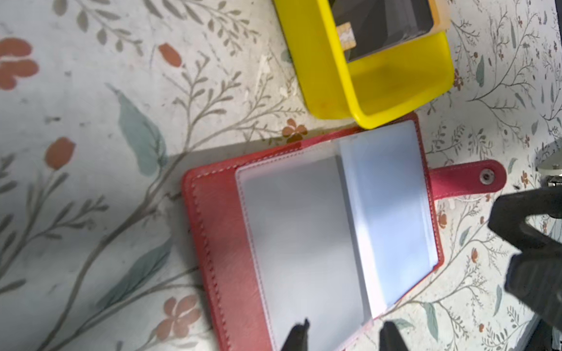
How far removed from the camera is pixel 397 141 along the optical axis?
0.196m

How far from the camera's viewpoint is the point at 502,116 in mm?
302

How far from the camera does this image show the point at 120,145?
12.7 cm

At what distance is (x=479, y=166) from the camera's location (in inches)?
7.99

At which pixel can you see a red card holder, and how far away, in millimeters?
(219, 267), 134 millimeters

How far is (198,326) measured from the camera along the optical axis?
0.139m

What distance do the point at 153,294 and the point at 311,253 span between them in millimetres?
65

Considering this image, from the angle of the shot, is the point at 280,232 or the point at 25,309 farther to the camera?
the point at 280,232

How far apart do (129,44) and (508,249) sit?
343mm

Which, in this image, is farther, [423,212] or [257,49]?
[423,212]

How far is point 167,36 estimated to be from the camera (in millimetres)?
136

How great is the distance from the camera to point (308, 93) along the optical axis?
16.3 cm

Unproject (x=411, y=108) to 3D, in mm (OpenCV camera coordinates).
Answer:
(67, -32, 156)

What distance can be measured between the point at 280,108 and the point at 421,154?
109 mm

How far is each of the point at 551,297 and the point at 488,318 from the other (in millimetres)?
209

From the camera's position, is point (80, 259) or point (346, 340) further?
point (346, 340)

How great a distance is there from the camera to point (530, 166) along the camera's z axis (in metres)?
0.336

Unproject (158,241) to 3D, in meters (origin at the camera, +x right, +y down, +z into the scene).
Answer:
(-0.043, 0.022, 0.133)
